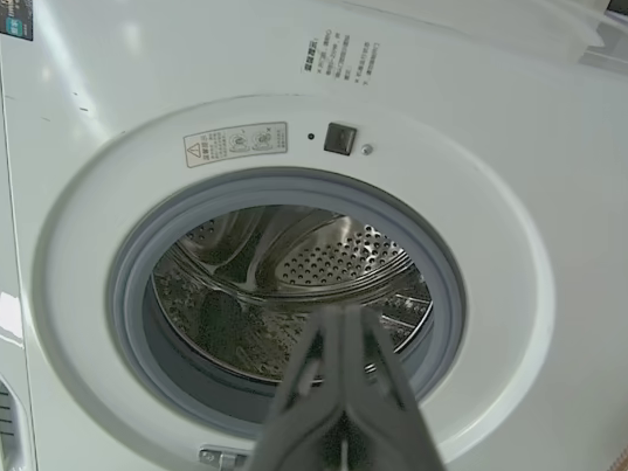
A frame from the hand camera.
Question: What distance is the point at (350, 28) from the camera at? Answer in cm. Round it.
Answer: 40 cm

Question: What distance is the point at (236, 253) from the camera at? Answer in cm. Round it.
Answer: 95 cm

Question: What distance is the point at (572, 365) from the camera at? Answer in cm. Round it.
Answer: 55 cm

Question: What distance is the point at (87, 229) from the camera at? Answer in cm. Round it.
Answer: 50 cm

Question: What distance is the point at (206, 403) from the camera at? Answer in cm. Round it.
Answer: 63 cm

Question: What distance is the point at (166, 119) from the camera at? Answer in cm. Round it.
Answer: 44 cm

